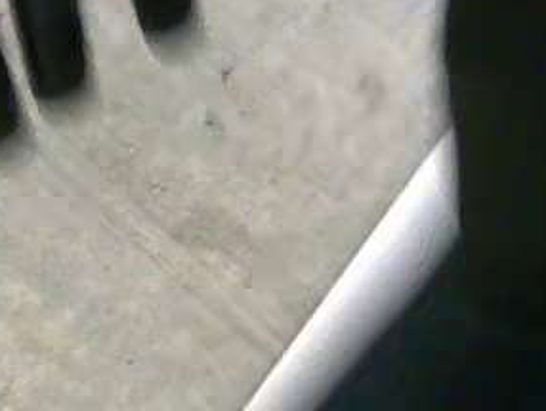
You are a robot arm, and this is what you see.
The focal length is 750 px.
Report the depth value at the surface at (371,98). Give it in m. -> 0.628 m.
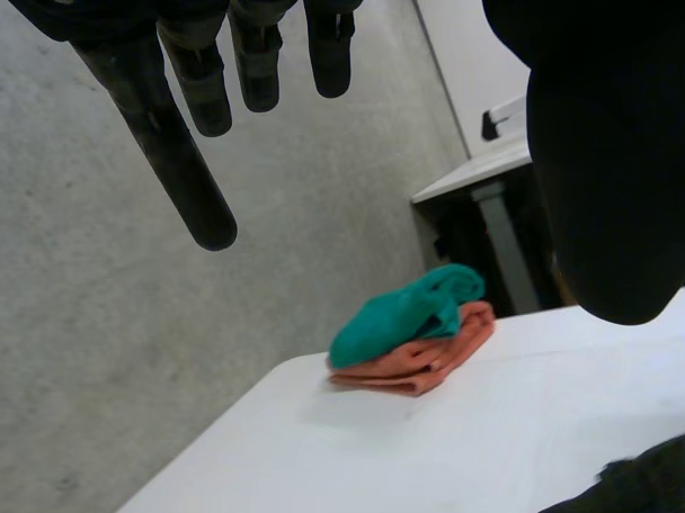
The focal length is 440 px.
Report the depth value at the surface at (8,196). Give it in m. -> 0.589 m.
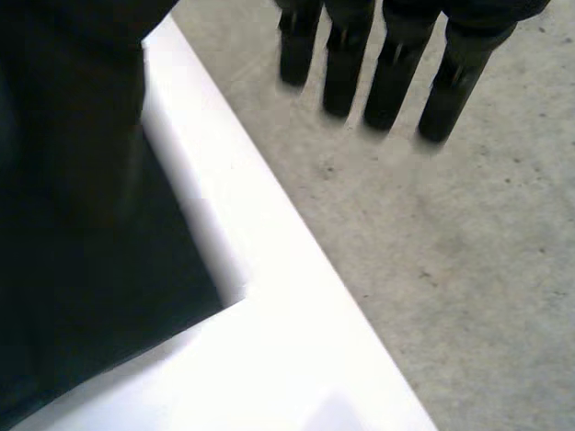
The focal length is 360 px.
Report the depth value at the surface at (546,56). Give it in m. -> 0.440 m.
